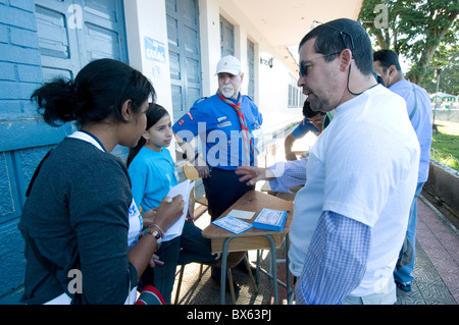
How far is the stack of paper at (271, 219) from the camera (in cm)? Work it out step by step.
Edges: (254, 218), (285, 223)
Physical size: about 21.6 cm
Apparent size = sqrt((285 - 254)^2 + (223 - 218)^2) = 31 px
Focal length: about 250 px
Depth = focal length * physical size / apparent size = 250 * 21.6 / 31 = 174.2 cm
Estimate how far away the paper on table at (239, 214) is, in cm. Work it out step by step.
Edges: (228, 213), (253, 216)
Physical size: about 19.2 cm
Apparent size = sqrt((253 - 228)^2 + (216 - 213)^2) = 25 px
Depth = focal length * physical size / apparent size = 250 * 19.2 / 25 = 192.0 cm
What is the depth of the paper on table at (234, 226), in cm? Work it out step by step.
Edges: (211, 222), (252, 226)
Physical size: about 27.7 cm
Apparent size = sqrt((252 - 211)^2 + (226 - 222)^2) = 41 px
Depth = focal length * physical size / apparent size = 250 * 27.7 / 41 = 168.9 cm
